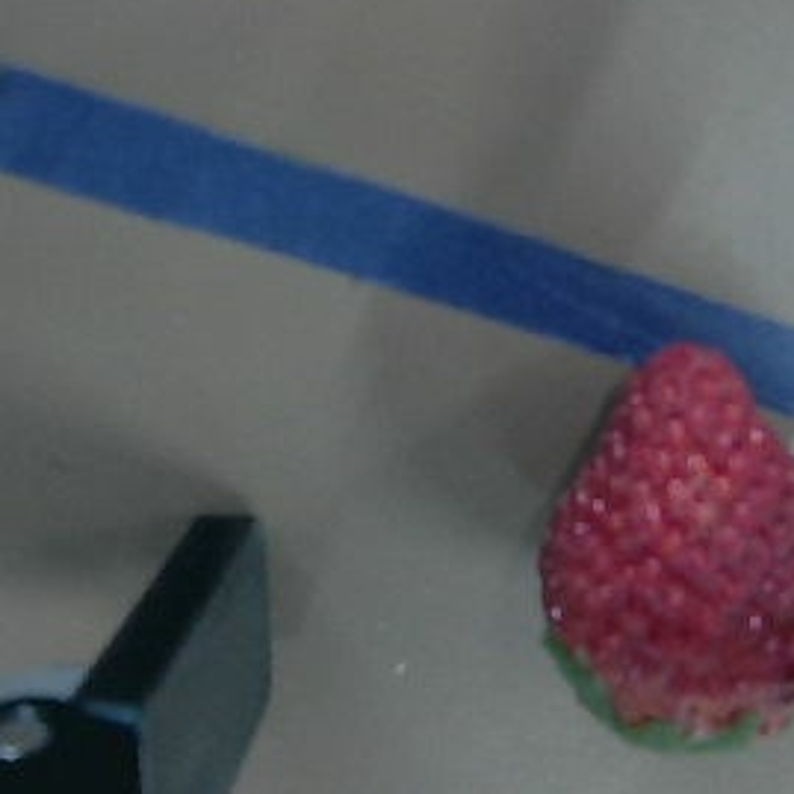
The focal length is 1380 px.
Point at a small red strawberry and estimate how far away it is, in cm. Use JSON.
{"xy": [703, 571], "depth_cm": 12.8}
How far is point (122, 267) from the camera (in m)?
0.13
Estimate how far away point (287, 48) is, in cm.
12.0
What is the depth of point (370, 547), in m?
0.15
